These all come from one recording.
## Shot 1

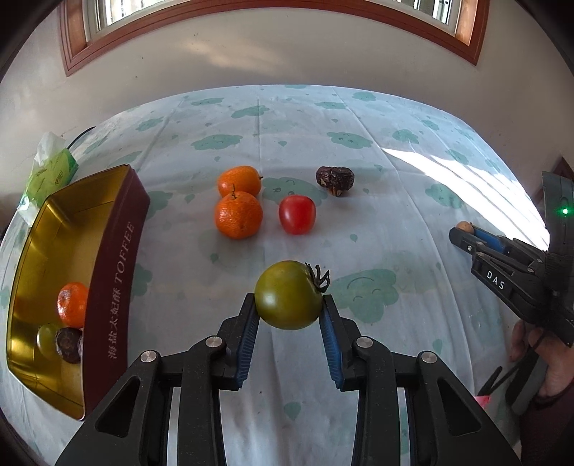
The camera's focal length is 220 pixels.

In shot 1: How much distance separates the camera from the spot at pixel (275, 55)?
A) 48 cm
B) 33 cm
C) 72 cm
A) 48 cm

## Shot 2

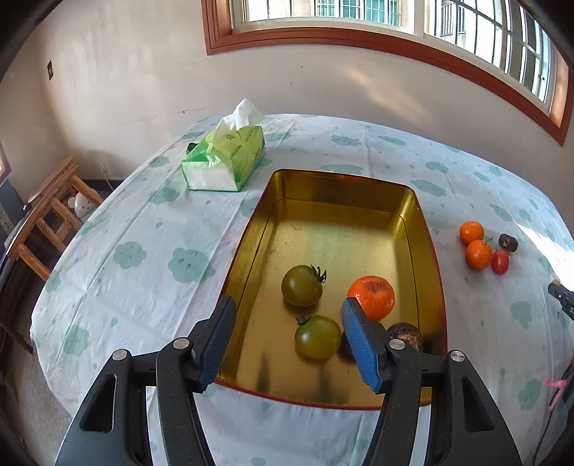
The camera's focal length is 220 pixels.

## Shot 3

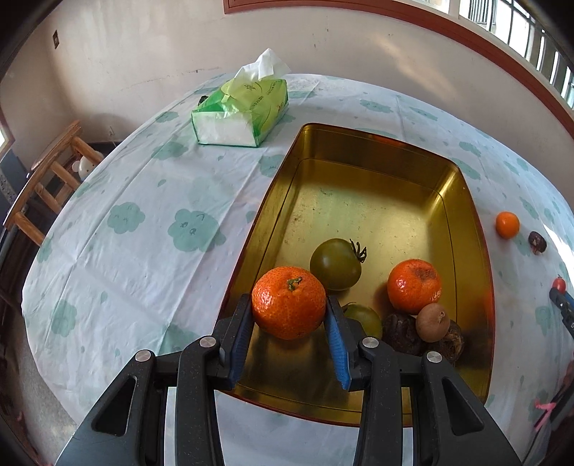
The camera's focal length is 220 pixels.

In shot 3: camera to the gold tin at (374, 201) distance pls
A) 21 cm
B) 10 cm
A) 21 cm

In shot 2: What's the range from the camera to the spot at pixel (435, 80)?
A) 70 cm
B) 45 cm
B) 45 cm

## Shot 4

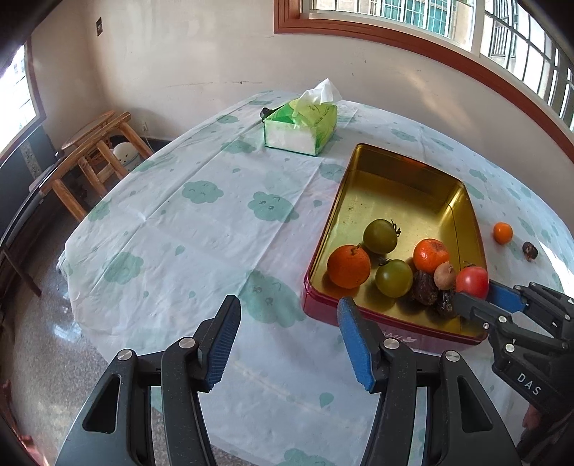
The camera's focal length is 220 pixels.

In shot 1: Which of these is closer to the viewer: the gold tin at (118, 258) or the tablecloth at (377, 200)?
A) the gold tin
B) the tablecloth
A) the gold tin

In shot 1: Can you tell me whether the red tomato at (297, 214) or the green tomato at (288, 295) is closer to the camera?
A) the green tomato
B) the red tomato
A) the green tomato

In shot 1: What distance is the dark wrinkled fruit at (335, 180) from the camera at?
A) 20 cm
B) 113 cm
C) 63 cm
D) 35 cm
A) 20 cm

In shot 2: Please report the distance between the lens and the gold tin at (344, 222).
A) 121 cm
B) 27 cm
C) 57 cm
B) 27 cm

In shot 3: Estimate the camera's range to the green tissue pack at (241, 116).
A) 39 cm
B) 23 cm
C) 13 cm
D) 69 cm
B) 23 cm

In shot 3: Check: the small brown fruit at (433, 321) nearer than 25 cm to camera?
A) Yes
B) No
A) Yes

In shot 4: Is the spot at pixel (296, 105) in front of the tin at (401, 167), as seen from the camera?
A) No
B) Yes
A) No

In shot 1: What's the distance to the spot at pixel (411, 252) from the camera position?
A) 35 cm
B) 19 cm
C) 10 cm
B) 19 cm

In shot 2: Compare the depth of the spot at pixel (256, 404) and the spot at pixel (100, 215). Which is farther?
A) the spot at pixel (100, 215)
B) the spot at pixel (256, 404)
A) the spot at pixel (100, 215)

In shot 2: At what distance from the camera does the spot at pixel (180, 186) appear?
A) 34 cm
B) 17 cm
A) 34 cm

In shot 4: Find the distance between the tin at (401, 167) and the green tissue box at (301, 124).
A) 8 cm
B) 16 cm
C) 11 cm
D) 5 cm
B) 16 cm

